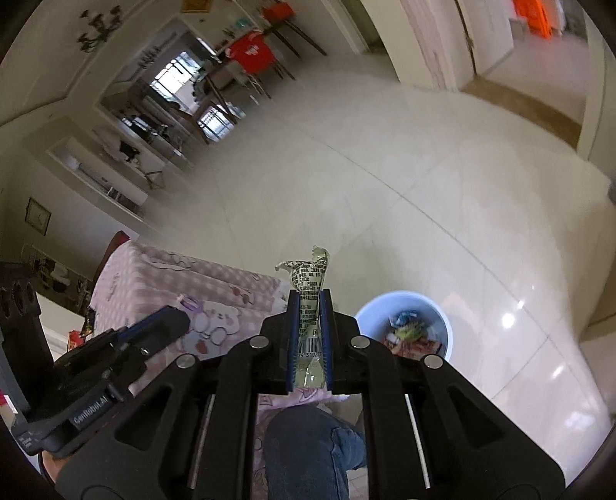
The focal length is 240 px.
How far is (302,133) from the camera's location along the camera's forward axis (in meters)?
1.60

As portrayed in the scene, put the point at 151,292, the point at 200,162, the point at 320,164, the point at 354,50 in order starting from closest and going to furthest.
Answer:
the point at 151,292
the point at 320,164
the point at 354,50
the point at 200,162

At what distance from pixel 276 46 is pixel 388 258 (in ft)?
12.32

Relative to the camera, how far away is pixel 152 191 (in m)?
3.53

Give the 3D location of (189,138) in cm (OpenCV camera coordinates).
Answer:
(-227.4, -189.5, 379.8)

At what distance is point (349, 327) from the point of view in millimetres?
100

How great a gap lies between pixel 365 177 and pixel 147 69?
534.1cm

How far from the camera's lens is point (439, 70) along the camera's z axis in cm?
98.8

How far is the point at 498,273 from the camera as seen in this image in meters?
0.60

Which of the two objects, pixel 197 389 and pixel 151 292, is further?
pixel 151 292

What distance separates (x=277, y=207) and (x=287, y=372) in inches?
50.69

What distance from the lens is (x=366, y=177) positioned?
109.3cm

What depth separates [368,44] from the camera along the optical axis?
1886mm

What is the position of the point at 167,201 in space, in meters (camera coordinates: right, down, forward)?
(-1.828, -0.484, 2.643)

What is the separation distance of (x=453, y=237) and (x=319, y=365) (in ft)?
2.69

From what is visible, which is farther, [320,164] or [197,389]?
[320,164]

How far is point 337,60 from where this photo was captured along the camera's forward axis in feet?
6.93

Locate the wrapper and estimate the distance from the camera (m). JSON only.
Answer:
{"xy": [309, 308], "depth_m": 0.126}
